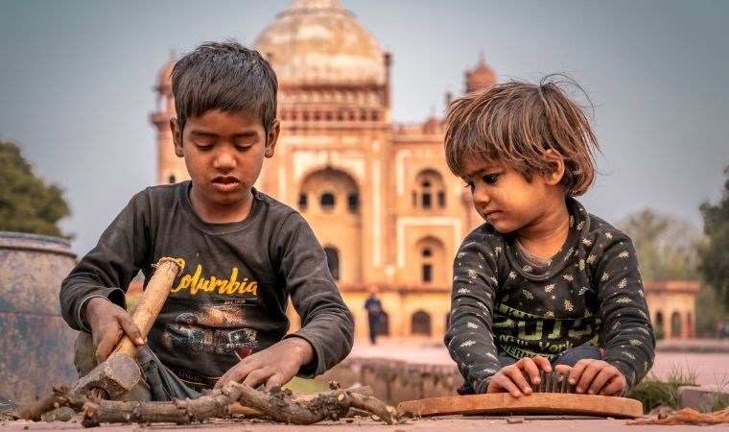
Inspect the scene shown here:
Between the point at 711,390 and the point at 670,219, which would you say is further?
the point at 670,219

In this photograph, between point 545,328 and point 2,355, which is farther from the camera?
point 2,355

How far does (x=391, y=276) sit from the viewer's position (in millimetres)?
46062

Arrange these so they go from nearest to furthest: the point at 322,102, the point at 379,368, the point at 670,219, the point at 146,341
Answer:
1. the point at 146,341
2. the point at 379,368
3. the point at 322,102
4. the point at 670,219

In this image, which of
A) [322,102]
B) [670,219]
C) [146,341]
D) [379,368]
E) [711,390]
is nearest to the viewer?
[146,341]

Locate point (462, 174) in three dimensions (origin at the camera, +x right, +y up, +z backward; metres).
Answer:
(0.27, 0.11, -3.95)

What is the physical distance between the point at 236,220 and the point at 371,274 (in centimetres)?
4197

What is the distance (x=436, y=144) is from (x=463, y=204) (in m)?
2.17

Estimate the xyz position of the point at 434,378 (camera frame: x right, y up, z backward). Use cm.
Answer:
(48, -112, -995)

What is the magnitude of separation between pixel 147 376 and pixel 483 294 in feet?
3.16

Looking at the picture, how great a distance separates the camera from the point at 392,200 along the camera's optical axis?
46.7 meters

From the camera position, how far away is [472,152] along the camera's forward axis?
12.7 ft

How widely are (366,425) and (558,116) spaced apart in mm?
1315

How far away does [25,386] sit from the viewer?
234 inches

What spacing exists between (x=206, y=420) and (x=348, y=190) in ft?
143

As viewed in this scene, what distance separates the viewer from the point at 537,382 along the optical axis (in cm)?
331

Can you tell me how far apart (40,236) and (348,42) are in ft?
150

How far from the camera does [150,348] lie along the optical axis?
3838 mm

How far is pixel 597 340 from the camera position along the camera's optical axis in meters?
4.02

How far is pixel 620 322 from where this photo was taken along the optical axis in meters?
3.79

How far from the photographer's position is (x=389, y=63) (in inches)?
1911

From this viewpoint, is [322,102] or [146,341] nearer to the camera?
[146,341]

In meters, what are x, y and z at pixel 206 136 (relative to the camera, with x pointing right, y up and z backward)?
(-0.40, 0.20, -3.66)
